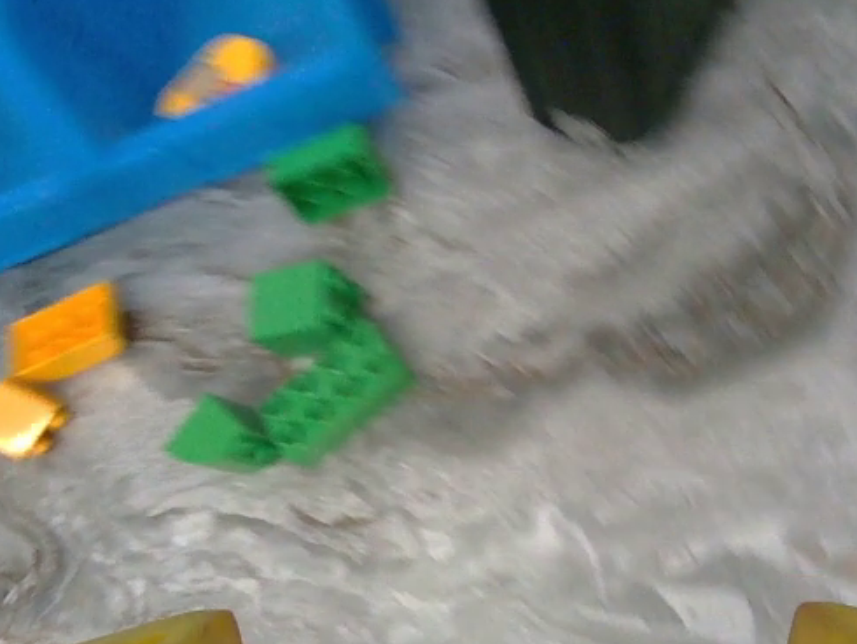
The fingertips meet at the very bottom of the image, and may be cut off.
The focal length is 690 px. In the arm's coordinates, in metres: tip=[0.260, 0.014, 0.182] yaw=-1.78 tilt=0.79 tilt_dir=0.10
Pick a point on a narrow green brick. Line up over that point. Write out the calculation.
Narrow green brick: pixel (303, 303)
Where the gripper would land: (657, 609)
Gap right in the image: about -0.135 m
Gap up in the image: about 0.128 m
Image right, in the arm's axes = (cos(yaw), sin(yaw)) = (cos(-1.78), sin(-1.78)) = (-0.208, -0.978)
Image up, in the arm's axes = (-sin(yaw), cos(yaw)) = (0.978, -0.208)
Move = gap right * image right + gap up * image up = -0.135 * (-0.208, -0.978) + 0.128 * (0.978, -0.208) = (0.153, 0.105) m
New position = tip + move = (0.260, 0.014) + (0.153, 0.105) = (0.413, 0.119) m
Distance to move = sqrt(0.153^2 + 0.105^2) = 0.186 m
Lined up before moving (within 0.02 m)? 0.186 >= 0.02, so no
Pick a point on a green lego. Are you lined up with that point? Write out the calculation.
Green lego: pixel (329, 175)
Where the gripper would land: (657, 609)
Gap right in the image: about -0.131 m
Gap up in the image: about 0.195 m
Image right, in the arm's axes = (cos(yaw), sin(yaw)) = (cos(-1.78), sin(-1.78)) = (-0.208, -0.978)
Image up, in the arm's axes = (-sin(yaw), cos(yaw)) = (0.978, -0.208)
Move = gap right * image right + gap up * image up = -0.131 * (-0.208, -0.978) + 0.195 * (0.978, -0.208) = (0.218, 0.088) m
New position = tip + move = (0.260, 0.014) + (0.218, 0.088) = (0.478, 0.102) m
Distance to move = sqrt(0.218^2 + 0.088^2) = 0.235 m
Lined up (within 0.02 m)? 0.235 >= 0.02, so no
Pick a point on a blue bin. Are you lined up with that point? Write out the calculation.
Blue bin: pixel (65, 49)
Where the gripper would land: (657, 609)
Gap right in the image: about -0.242 m
Gap up in the image: about 0.252 m
Image right, in the arm's axes = (cos(yaw), sin(yaw)) = (cos(-1.78), sin(-1.78)) = (-0.208, -0.978)
Image up, in the arm's axes = (-sin(yaw), cos(yaw)) = (0.978, -0.208)
Move = gap right * image right + gap up * image up = -0.242 * (-0.208, -0.978) + 0.252 * (0.978, -0.208) = (0.297, 0.184) m
New position = tip + move = (0.260, 0.014) + (0.297, 0.184) = (0.557, 0.198) m
Distance to move = sqrt(0.297^2 + 0.184^2) = 0.349 m
Lined up (within 0.02 m)? 0.349 >= 0.02, so no
